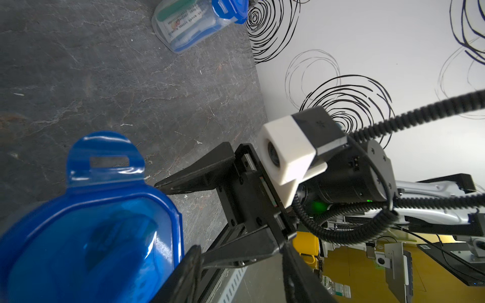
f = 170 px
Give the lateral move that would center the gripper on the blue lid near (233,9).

1.0 centimeters left.

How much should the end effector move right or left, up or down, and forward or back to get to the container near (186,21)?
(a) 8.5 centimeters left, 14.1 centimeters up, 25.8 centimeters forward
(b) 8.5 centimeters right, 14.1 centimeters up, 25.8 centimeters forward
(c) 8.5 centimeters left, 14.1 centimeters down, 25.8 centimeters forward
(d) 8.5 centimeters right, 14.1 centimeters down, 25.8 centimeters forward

a

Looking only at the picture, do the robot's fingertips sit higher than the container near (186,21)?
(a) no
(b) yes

a

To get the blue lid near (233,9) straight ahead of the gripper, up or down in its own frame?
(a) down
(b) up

b

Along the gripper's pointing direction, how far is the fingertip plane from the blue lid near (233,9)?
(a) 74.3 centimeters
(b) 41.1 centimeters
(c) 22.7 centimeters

c

